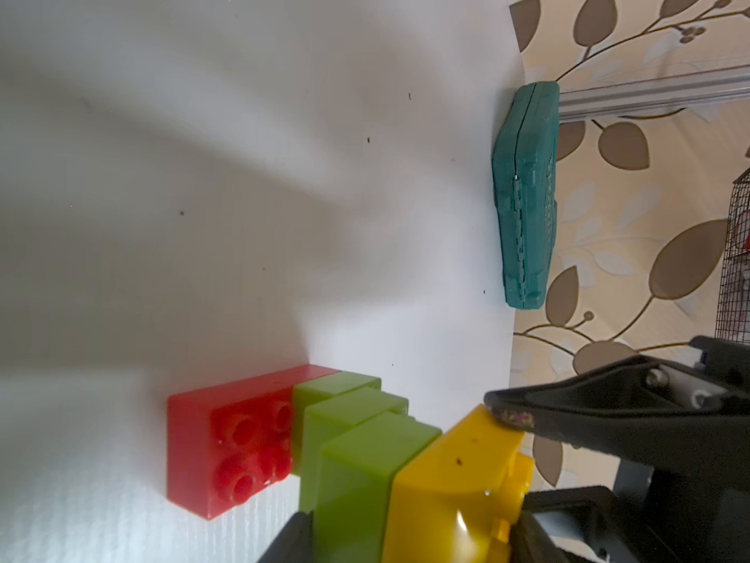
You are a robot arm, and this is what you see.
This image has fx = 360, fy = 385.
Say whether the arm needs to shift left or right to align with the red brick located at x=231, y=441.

left

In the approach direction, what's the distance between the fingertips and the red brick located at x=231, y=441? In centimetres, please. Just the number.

1.8

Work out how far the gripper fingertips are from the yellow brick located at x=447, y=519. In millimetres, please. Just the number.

25

